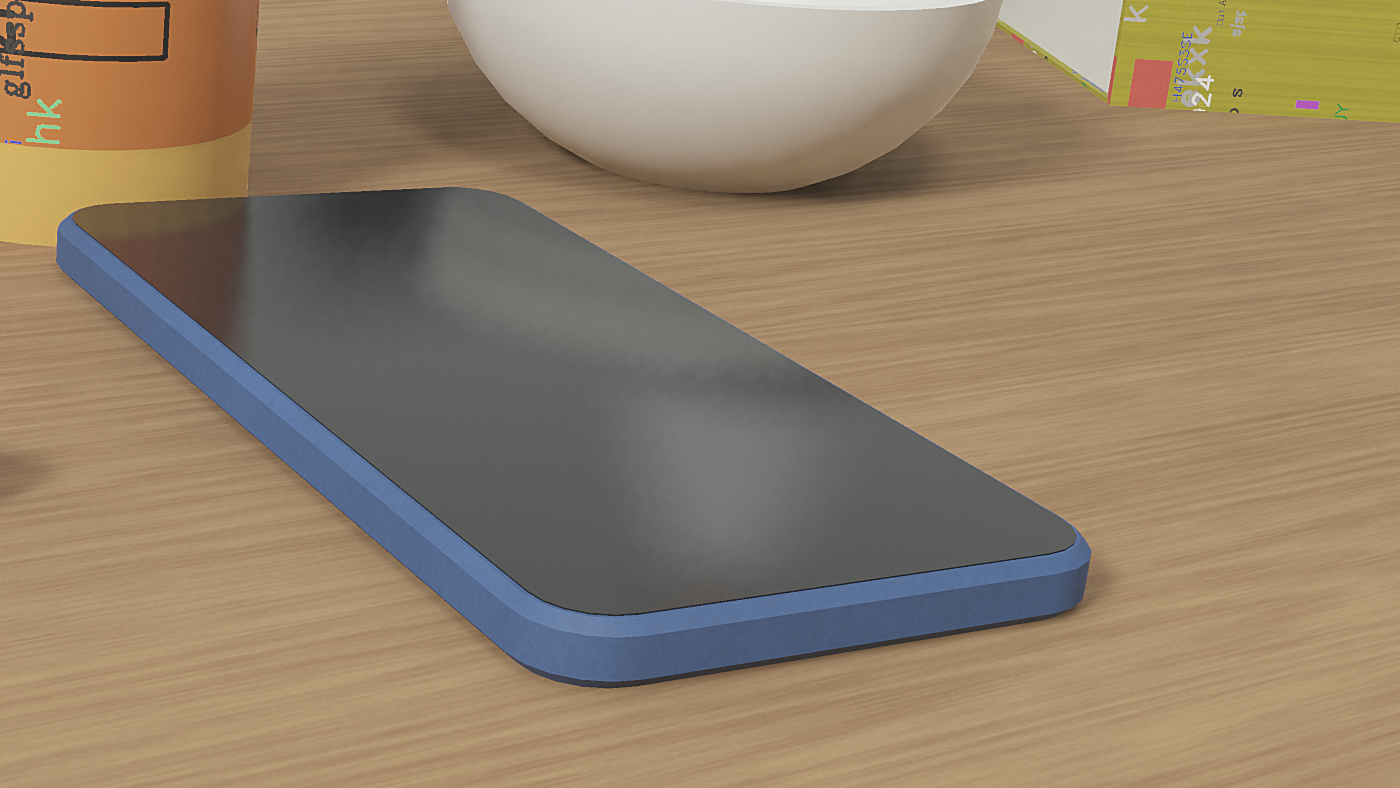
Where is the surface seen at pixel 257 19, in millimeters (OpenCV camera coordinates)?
(-69, -58, 430)

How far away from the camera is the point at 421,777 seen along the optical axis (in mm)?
265

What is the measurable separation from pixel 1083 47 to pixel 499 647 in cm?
34.8

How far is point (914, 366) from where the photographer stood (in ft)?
1.322

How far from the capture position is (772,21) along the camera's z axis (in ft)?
1.463

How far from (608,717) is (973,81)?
33.6 cm

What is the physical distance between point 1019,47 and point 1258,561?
0.310 meters

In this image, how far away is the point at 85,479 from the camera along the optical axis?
1.072 ft

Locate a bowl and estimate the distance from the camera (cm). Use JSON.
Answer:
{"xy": [727, 80], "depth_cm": 45.1}

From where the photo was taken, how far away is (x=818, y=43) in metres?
0.449

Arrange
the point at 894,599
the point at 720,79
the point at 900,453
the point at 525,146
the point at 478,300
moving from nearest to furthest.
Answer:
the point at 894,599
the point at 900,453
the point at 478,300
the point at 720,79
the point at 525,146

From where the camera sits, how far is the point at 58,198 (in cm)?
40.9

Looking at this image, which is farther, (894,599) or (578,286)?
(578,286)

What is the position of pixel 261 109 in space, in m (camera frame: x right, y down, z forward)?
(-0.080, -0.052, 0.504)

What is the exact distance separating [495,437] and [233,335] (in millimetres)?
45

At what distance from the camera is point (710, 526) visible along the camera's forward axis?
31.2 centimetres

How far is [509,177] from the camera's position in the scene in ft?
1.568

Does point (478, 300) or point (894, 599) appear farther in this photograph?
point (478, 300)
